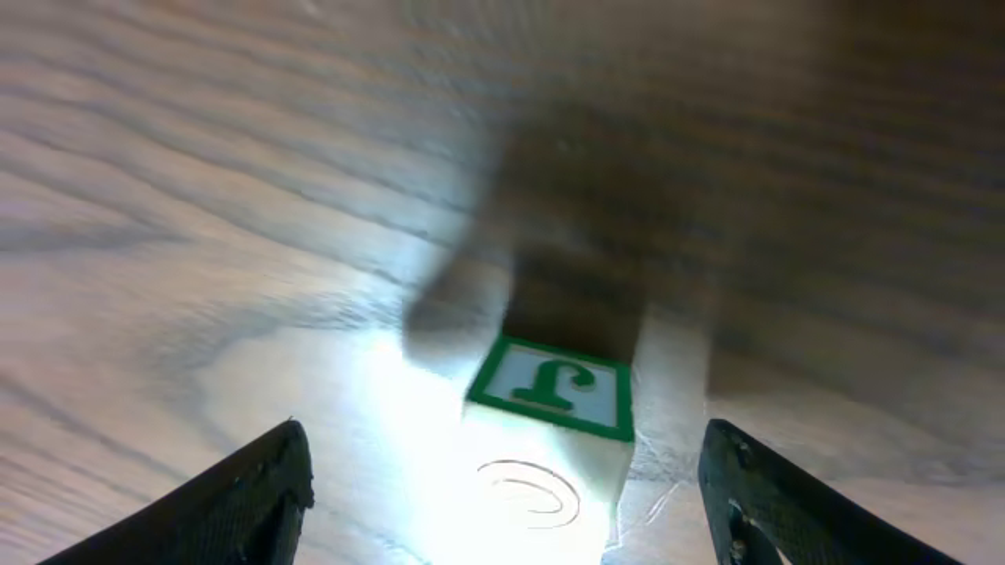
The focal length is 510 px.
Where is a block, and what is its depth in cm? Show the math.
Position in the image: (545, 426)
Edges: (465, 439), (626, 477)
Size in pixels = sqrt((626 - 465)^2 + (477 - 439)^2) = 165 px
Real size ≈ 2.8 cm
Distance = focal length * real size / size in pixels = 510 * 2.8 / 165 = 8.7 cm
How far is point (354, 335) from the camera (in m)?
0.122
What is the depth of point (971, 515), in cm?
10.3
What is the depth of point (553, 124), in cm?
9.9
